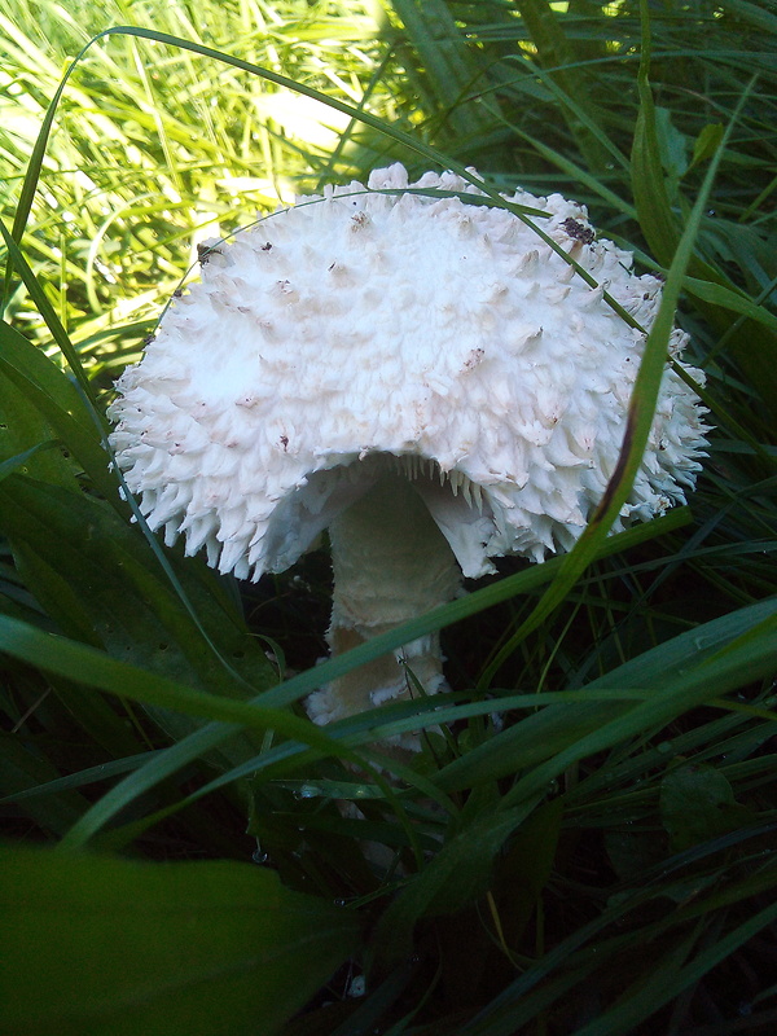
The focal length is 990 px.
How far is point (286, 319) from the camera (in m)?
0.18
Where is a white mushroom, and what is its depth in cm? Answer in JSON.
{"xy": [395, 404], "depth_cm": 17.2}
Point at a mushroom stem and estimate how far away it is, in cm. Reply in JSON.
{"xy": [385, 596], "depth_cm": 23.1}
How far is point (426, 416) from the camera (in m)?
0.17
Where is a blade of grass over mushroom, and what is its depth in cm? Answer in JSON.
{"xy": [338, 668], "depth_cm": 15.8}
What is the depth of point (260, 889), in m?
0.15
